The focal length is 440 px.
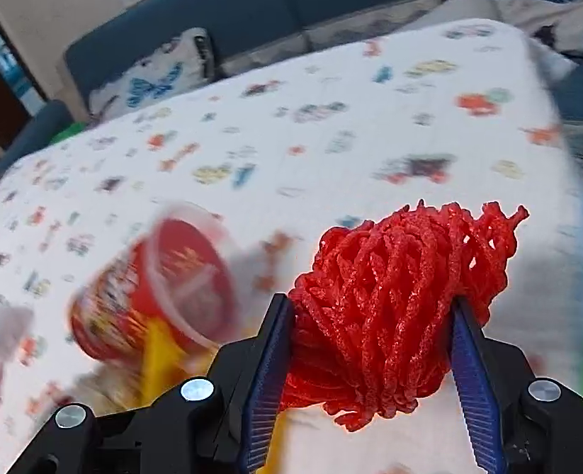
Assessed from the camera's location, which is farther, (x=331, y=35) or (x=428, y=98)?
(x=331, y=35)

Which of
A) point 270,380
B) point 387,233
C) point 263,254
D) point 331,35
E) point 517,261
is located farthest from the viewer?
point 331,35

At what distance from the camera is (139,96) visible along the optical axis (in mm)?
1264

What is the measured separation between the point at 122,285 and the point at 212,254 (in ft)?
0.217

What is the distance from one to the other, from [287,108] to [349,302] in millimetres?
350

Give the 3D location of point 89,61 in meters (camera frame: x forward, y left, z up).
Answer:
(1.521, 0.839, 0.667)

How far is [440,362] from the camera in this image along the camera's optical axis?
0.356 ft

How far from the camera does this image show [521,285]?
206 mm

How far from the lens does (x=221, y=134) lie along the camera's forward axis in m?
0.454

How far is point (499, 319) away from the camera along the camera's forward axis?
20.1cm

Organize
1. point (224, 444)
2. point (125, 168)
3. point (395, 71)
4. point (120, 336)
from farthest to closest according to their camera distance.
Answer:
point (125, 168), point (395, 71), point (120, 336), point (224, 444)

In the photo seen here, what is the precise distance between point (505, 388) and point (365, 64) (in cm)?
41.0

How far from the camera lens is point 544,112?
0.274 m

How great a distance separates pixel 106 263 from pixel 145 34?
4.134 feet

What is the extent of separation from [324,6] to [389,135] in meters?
0.968

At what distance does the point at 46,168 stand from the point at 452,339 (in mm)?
764

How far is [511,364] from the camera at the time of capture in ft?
0.269

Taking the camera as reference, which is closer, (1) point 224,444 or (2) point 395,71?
(1) point 224,444

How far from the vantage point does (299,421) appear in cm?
21.8

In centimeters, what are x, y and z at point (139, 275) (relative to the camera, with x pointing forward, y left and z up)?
(23.1, 8.5, -2.2)

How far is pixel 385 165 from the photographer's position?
31.4 centimetres

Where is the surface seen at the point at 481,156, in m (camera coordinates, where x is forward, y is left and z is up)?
(0.276, -0.129, 0.054)

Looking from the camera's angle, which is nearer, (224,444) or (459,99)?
(224,444)
